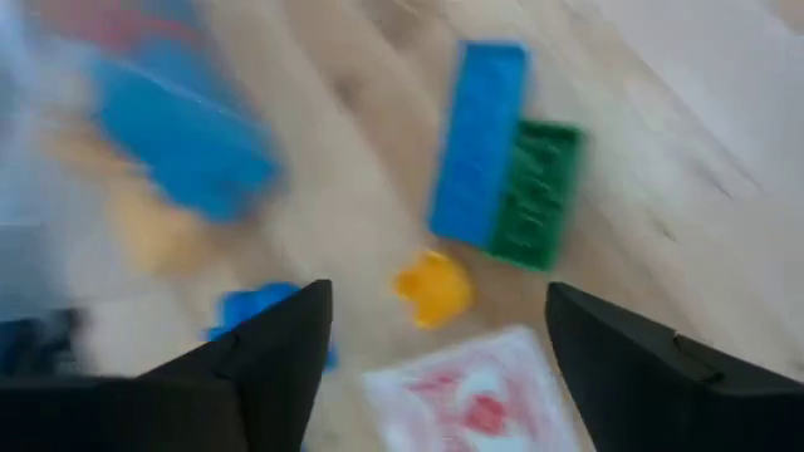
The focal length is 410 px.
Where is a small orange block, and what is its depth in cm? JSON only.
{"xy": [432, 288], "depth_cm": 20.6}
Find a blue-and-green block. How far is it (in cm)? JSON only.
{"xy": [504, 158], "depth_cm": 19.3}
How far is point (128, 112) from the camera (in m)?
0.234
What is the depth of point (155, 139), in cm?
23.6
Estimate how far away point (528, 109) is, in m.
0.202
